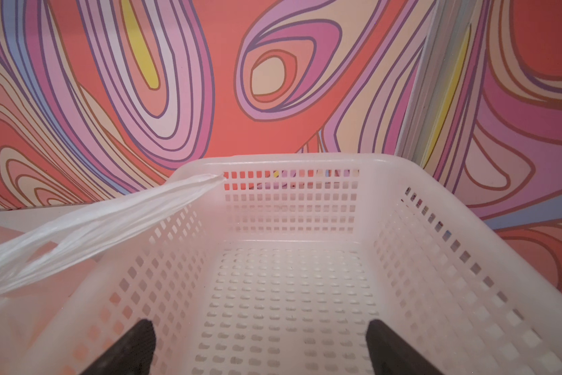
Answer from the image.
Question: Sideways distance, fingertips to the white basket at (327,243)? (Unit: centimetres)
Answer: right 8.8cm

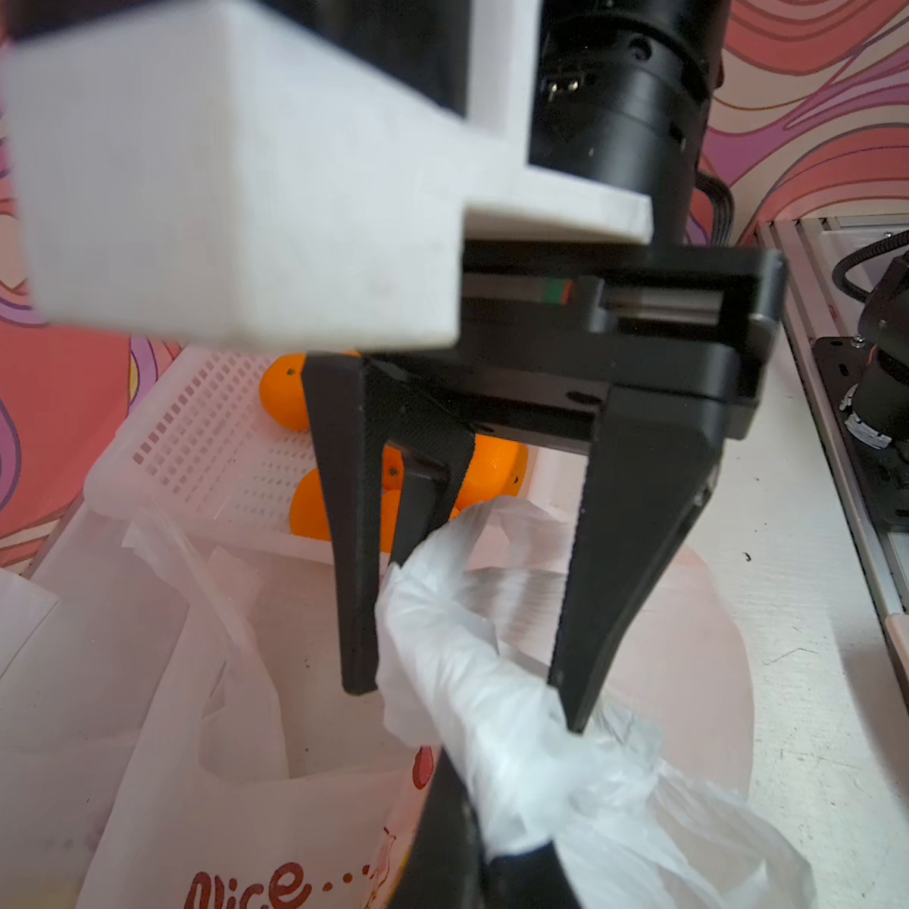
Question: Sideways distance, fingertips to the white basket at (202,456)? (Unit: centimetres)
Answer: left 25.0cm

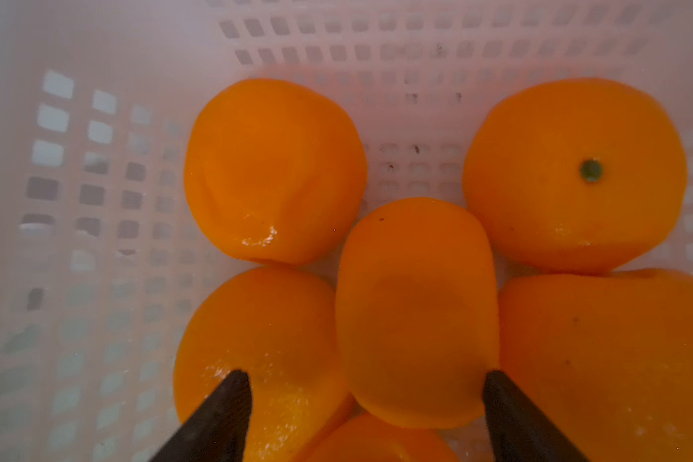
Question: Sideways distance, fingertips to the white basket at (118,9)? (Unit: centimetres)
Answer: left 8.7cm

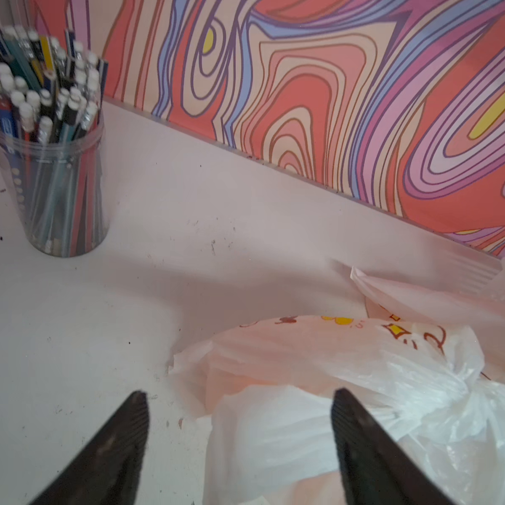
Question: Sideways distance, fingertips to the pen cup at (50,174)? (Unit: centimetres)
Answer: left 14.6cm

